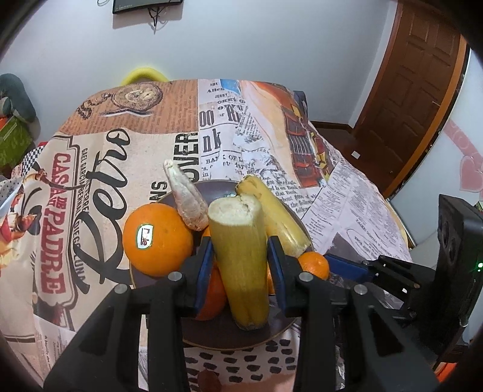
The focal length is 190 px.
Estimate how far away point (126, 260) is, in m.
0.16
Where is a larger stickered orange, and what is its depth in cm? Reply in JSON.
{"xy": [157, 240], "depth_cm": 13.1}
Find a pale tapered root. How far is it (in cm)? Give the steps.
Location: (187, 199)
Opposite edges: (174, 201), (196, 187)
Size in pixels = sqrt((196 - 174)^2 + (201 - 187)^2) = 26 px
Actual size ≈ 1.9 cm
Distance from the camera = focal length * actual size / size in pixels = 190 * 1.9 / 26 = 13.9 cm
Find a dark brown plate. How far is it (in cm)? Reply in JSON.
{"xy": [217, 335], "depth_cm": 12.6}
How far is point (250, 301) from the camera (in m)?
0.11
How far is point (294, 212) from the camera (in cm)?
22.6
